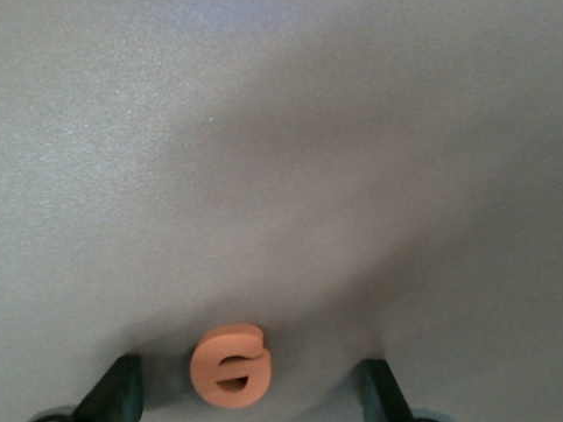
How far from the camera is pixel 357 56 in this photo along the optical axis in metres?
0.130

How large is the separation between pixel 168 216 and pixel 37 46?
6.2 centimetres

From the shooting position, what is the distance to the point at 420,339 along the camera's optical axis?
14.6cm

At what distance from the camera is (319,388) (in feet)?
0.492

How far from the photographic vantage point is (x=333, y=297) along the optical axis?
144 millimetres

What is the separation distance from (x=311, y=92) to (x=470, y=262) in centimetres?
7.2

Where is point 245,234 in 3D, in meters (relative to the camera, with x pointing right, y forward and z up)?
(-0.011, 0.140, -0.007)

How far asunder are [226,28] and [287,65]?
0.020 m

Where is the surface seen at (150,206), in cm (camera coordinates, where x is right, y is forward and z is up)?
(-4.0, 13.9, 0.1)

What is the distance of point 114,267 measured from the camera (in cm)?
14.3

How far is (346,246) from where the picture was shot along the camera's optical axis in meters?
0.140

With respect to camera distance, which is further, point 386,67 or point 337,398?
point 337,398

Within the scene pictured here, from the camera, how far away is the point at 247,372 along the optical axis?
0.141 meters

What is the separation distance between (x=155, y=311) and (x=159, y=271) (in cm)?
1.4

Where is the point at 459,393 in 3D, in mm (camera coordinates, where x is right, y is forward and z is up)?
(60, 149, -61)

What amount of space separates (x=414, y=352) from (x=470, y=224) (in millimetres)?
45

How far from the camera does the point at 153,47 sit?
0.130 m

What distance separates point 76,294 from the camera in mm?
145

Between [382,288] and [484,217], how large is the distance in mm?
38
